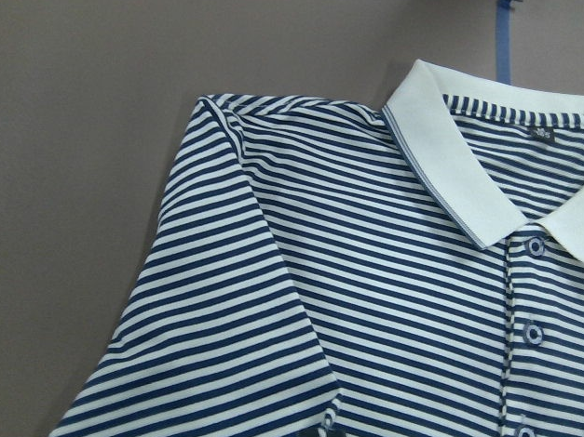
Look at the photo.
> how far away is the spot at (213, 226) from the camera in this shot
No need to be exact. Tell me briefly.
Maybe 0.22m.
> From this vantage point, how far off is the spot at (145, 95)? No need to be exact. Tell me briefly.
Roughly 0.26m from the viewpoint.
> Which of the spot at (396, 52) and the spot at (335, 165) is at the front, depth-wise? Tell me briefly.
Going with the spot at (335, 165).
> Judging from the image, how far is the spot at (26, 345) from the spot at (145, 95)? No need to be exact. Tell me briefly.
Straight line: 0.15m.
